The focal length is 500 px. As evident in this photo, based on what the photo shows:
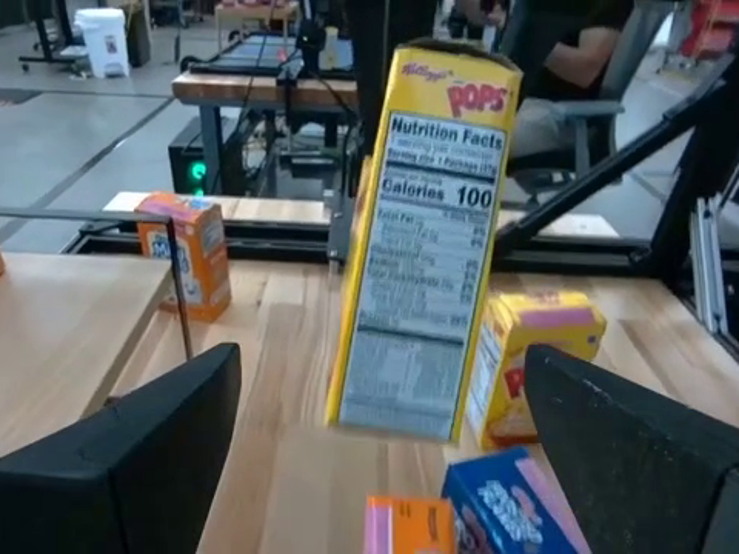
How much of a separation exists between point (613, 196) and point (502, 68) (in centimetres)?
298.9

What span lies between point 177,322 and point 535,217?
43.2 cm

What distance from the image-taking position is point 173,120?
3.862 meters

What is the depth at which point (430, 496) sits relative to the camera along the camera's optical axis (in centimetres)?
36.7

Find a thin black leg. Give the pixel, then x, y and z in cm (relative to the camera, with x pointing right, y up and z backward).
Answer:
(179, 293), at (-13.6, -1.2, -35.0)

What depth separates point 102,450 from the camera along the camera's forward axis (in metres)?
0.059

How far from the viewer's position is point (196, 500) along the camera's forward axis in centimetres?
8.2

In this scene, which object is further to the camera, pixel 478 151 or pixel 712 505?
pixel 478 151

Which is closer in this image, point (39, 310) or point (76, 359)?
point (76, 359)

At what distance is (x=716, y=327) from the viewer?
1.871 feet

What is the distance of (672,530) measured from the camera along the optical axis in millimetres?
68

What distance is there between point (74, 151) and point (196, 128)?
1.480 m

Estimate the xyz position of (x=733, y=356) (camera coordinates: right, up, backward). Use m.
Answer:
(0.379, -0.083, -0.535)

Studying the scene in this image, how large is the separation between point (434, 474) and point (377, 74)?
1.003ft

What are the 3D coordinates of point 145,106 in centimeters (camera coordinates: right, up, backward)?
(-190.3, 144.5, -413.2)

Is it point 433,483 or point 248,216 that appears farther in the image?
point 248,216

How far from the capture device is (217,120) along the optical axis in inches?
62.93

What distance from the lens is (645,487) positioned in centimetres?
7.2
